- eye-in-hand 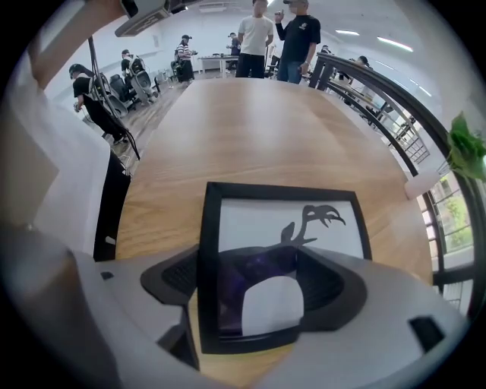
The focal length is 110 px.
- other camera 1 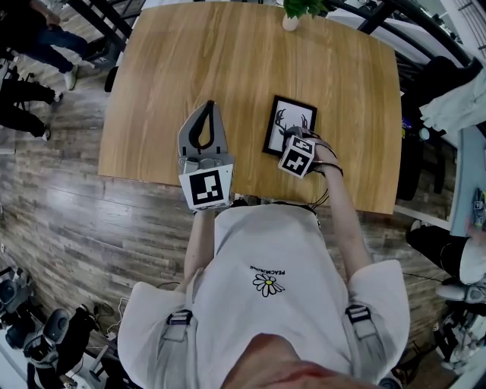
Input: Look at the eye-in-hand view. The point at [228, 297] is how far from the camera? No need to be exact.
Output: 8 cm
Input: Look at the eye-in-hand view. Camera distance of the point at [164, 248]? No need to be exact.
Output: 11 cm
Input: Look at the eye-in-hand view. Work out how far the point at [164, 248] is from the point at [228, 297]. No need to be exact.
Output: 9 cm
